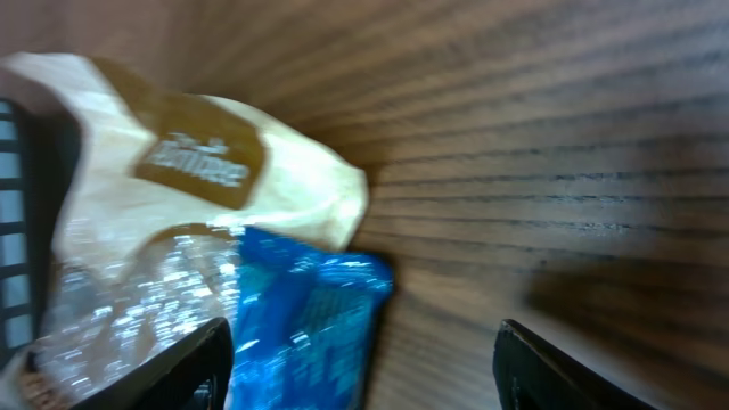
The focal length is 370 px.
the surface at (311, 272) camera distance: 129 mm
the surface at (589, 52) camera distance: 95 mm
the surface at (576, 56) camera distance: 96 mm
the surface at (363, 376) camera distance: 148 mm
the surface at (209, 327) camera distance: 85 mm
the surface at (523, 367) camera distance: 78 mm
